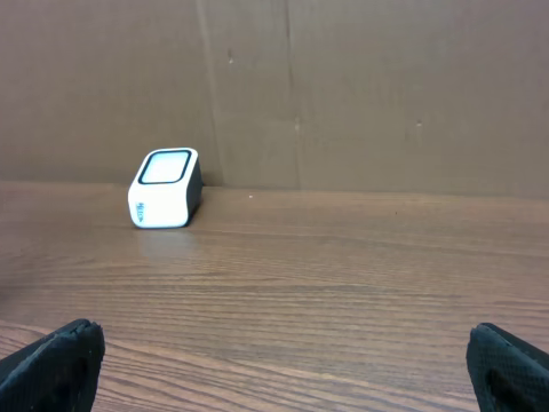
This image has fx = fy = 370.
Operator: What depth does the camera see the spot at 157,163 at? (Unit: m) No need to be exact. Number only.
Robot: 0.60
Operator: Quick one: the spot at 492,141 or the spot at 173,40, which is farther out from the camera?
Robot: spot at 173,40
Operator: Find the distance between the spot at 237,119 and the camera. (Unit: m) No need to be exact. Number only.
Robot: 0.64
Operator: I need to know if the spot at 227,361 is closer than 0.2 meters to the camera. (Y/N)
Robot: N.
Operator: Camera-to-spot at 38,171 range? (Unit: m) No need to be exact. Number only.
Robot: 0.87
Operator: how far between the spot at 227,361 and the spot at 173,40
(Unit: m) No need to be exact. Number only.
Robot: 0.52
Operator: Measure the straight-line distance from the spot at 492,141 to the spot at 364,332. (Unit: m) No need to be exact. Number only.
Robot: 0.37
Operator: How far from the camera would you say the spot at 364,332 is? (Unit: m) No need to be exact. Number only.
Robot: 0.34
